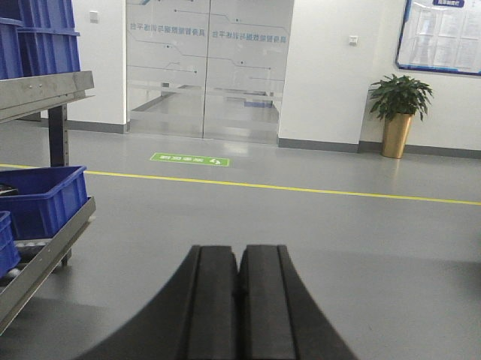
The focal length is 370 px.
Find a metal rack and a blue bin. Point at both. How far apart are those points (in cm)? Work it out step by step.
Metal rack: at (25, 97), depth: about 100.1 cm
Blue bin: at (49, 50), depth: about 115.6 cm
Gap across the image: about 17.5 cm
Depth gap = 115.6 - 100.1 = 15.5 cm
Straight-line distance = sqrt(gap across the image^2 + depth gap^2) = sqrt(17.5^2 + 15.5^2) = 23.4 cm
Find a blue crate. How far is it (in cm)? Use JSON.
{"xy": [52, 193], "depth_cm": 123.3}
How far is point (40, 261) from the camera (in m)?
1.123
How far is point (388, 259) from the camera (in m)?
1.988
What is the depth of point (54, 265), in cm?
121.4
